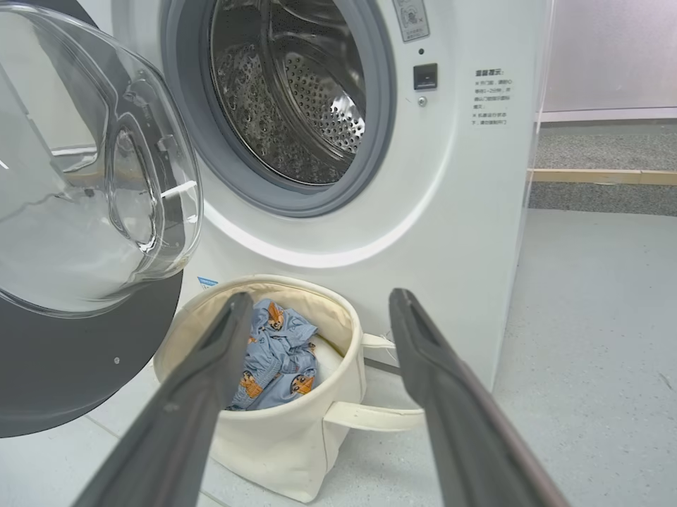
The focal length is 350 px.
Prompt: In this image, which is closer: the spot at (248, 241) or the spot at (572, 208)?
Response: spot at (248, 241)

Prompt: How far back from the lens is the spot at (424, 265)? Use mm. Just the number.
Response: 458

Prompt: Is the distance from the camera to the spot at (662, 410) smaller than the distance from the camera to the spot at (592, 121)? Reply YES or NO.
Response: YES

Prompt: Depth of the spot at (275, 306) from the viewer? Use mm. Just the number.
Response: 568

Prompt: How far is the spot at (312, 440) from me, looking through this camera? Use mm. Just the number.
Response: 408

